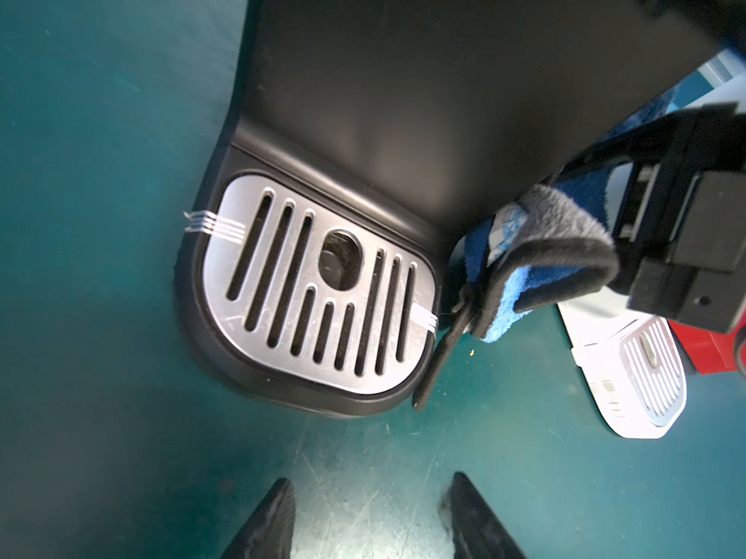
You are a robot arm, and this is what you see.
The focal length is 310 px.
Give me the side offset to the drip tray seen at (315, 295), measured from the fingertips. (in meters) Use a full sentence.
To line the gripper up with the drip tray seen at (315, 295), it needs to move 0.023 m left.
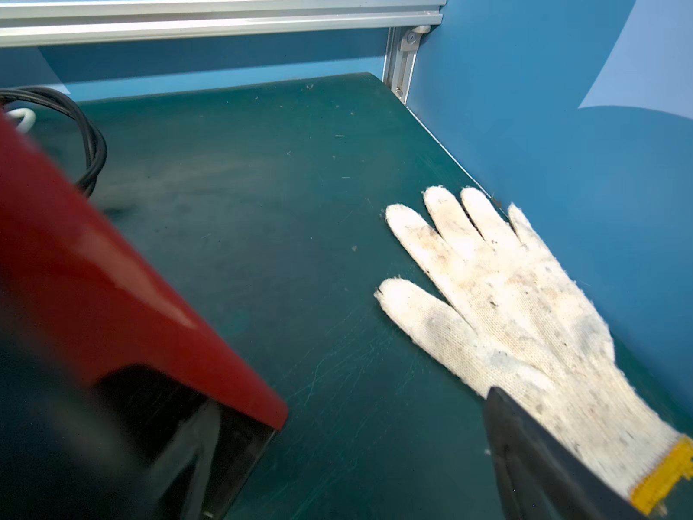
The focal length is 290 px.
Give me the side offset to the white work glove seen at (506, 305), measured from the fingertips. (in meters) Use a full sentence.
To line the gripper up with the white work glove seen at (506, 305), it needs to move 0.122 m right.
